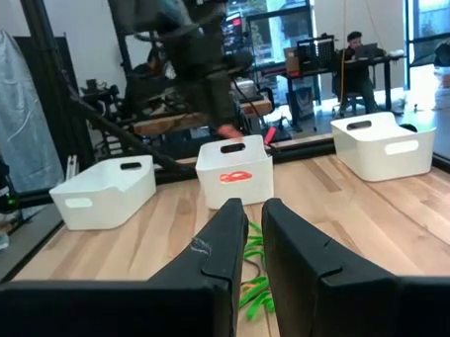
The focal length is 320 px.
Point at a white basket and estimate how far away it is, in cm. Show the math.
Position in the image: (102, 196)
Edges: (64, 217), (153, 172)
Size in the image = √((153 - 64)² + (217 - 172)²) = 100 px
Physical size ≈ 19.3 cm
Depth = focal length · physical size / size in the image = 320 · 19.3 / 100 = 61.8 cm
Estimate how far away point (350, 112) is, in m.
3.609
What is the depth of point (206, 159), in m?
0.658
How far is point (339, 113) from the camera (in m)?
3.622
